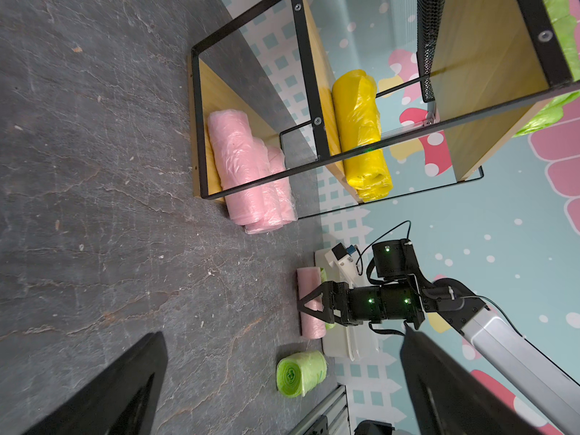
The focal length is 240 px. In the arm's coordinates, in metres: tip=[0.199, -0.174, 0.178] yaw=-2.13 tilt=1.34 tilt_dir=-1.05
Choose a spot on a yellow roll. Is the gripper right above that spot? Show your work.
Yellow roll: pixel (357, 116)
Spot straight below the gripper: (53, 358)
Error right in the image ≈ 0.121 m
Error up in the image ≈ 0.241 m
Image right, in the arm's axes = (cos(yaw), sin(yaw)) = (cos(-2.13), sin(-2.13)) = (-0.531, -0.848)
Image up, in the arm's axes = (-sin(yaw), cos(yaw)) = (0.848, -0.531)
Move = error right * image right + error up * image up = 0.121 * (-0.531, -0.848) + 0.241 * (0.848, -0.531) = (0.140, -0.231) m
Target = tip + move = (0.199, -0.174) + (0.140, -0.231) = (0.339, -0.405) m
Distance to move = sqrt(0.140^2 + (-0.231)^2) = 0.270 m
Lined up (within 0.02 m)? 0.270 >= 0.02, so no
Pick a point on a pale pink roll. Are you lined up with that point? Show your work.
Pale pink roll: pixel (307, 274)
Spot straight below the gripper: (53, 358)
Error right in the image ≈ 0.386 m
Error up in the image ≈ 0.163 m
Image right, in the arm's axes = (cos(yaw), sin(yaw)) = (cos(-2.13), sin(-2.13)) = (-0.531, -0.848)
Image up, in the arm's axes = (-sin(yaw), cos(yaw)) = (0.848, -0.531)
Move = error right * image right + error up * image up = 0.386 * (-0.531, -0.848) + 0.163 * (0.848, -0.531) = (-0.067, -0.414) m
Target = tip + move = (0.199, -0.174) + (-0.067, -0.414) = (0.132, -0.588) m
Distance to move = sqrt((-0.067)^2 + (-0.414)^2) = 0.419 m
Lined up (within 0.02 m)? 0.419 >= 0.02, so no
